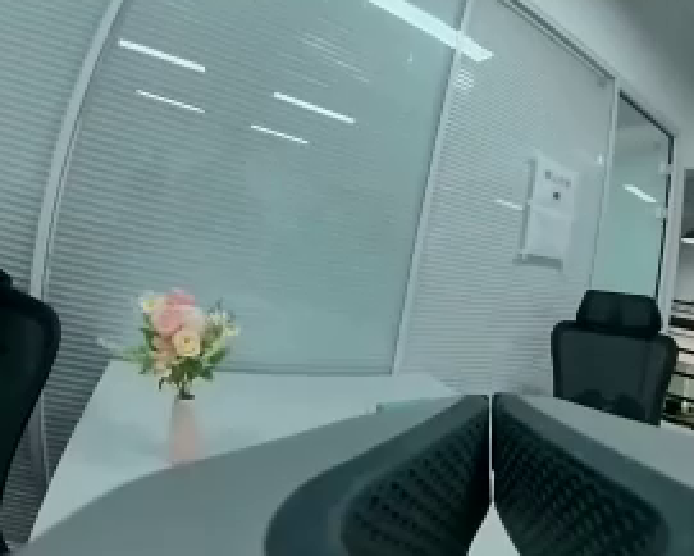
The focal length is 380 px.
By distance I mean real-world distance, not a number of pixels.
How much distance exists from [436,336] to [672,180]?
93.57 inches

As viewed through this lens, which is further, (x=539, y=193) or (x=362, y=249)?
(x=539, y=193)

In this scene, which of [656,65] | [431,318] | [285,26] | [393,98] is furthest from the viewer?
[656,65]

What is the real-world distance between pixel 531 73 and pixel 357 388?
1.562 metres

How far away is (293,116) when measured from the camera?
48.00 inches

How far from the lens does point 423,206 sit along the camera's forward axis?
4.643ft

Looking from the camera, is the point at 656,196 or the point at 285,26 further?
the point at 656,196

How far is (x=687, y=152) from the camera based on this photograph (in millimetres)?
2135

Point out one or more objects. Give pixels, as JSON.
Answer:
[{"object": "glass wall", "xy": [259, 175]}]

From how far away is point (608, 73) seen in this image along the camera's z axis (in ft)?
5.560

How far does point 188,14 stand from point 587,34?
1.996m

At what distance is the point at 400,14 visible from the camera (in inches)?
49.74

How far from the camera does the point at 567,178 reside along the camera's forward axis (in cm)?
167.8

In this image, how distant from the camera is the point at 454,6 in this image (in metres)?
1.325

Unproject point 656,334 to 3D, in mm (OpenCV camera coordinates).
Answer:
(1247, 293, 1279)

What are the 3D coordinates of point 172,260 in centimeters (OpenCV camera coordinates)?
(-50.9, -4.2, 118.2)

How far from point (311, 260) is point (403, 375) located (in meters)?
0.542

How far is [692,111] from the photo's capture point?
209.2 cm
